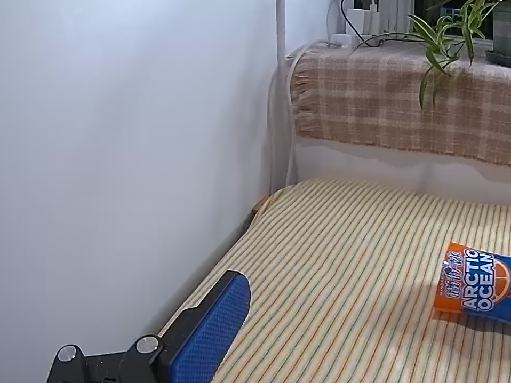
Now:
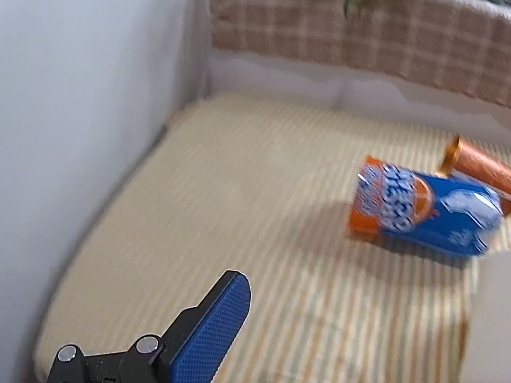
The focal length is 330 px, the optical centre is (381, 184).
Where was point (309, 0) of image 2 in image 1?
[386, 91]
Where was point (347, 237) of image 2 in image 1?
[432, 317]
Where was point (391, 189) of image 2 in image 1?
[473, 273]
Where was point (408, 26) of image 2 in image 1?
[480, 110]
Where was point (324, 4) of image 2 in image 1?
[400, 94]
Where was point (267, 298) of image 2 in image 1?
[355, 373]
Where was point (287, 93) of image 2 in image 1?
[371, 179]
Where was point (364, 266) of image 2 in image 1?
[448, 344]
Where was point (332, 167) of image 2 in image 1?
[417, 251]
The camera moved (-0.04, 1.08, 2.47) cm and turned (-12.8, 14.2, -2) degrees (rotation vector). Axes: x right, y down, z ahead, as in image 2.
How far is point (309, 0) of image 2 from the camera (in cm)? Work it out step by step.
In image 1: (386, 91)
Lens distortion: too large to triangulate
Depth by eye ≈ 37.7 cm
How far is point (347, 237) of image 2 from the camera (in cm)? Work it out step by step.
In image 1: (432, 317)
Lens distortion: too large to triangulate
Depth by eye ≈ 28.7 cm
